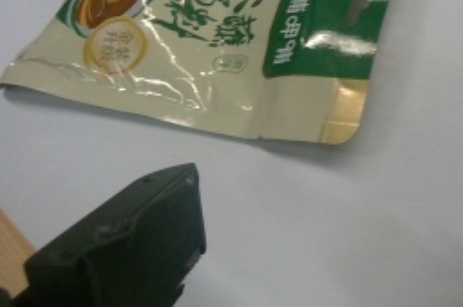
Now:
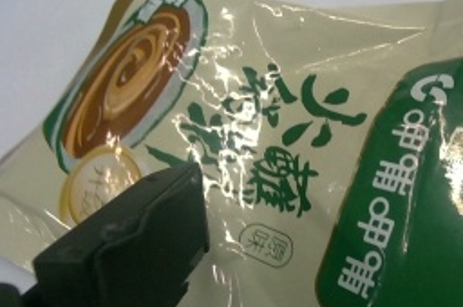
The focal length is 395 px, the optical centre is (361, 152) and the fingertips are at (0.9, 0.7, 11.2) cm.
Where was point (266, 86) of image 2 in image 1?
out of view
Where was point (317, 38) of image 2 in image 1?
out of view
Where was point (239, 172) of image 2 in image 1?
[208, 30]
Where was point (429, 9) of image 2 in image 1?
out of view
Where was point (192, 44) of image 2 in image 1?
out of view
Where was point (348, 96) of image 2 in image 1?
out of view
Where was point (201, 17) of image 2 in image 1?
out of view
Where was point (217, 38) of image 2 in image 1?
out of view
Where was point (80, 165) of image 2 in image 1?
[95, 31]
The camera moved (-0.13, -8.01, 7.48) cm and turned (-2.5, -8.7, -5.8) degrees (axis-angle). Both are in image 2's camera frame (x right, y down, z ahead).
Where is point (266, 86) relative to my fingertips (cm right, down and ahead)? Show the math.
In image 1: out of view, so can't triangulate
Depth by eye ~ 13.2 cm
Right of the camera = (x - centre x) * depth / focal length = (266 - 361) * 13.2 / 395 = -3.2 cm
Down from the camera = (y - centre y) * depth / focal length = (86 - 152) * 13.2 / 395 = -2.2 cm
Offset = (right, down, depth) - fingertips = (-3.2, -2.2, 13.2) - (0.9, 0.7, 11.2) = (-4.1, -2.9, 2.0) cm
Between the fingers? no
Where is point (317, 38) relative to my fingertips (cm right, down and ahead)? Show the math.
In image 1: out of view, so can't triangulate
Depth by eye ~ 14.0 cm
Right of the camera = (x - centre x) * depth / focal length = (317 - 361) * 14.0 / 395 = -1.6 cm
Down from the camera = (y - centre y) * depth / focal length = (38 - 152) * 14.0 / 395 = -4.0 cm
Offset = (right, down, depth) - fingertips = (-1.6, -4.0, 14.0) - (0.9, 0.7, 11.2) = (-2.5, -4.7, 2.8) cm
Between the fingers? no
